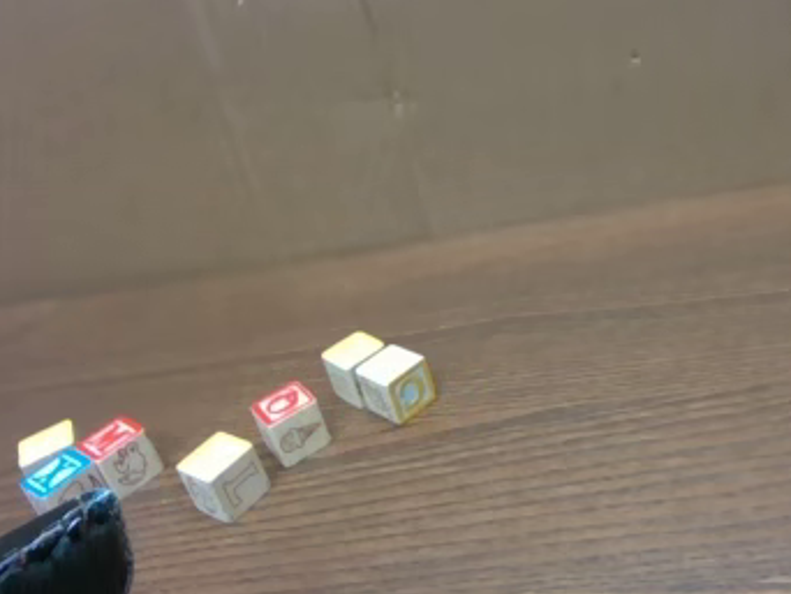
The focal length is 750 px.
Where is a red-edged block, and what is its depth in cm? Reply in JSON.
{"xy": [119, 447], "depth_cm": 41.7}
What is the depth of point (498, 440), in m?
0.40
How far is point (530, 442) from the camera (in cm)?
39.1
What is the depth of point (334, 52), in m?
0.60
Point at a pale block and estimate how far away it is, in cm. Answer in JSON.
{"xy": [223, 472], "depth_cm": 37.8}
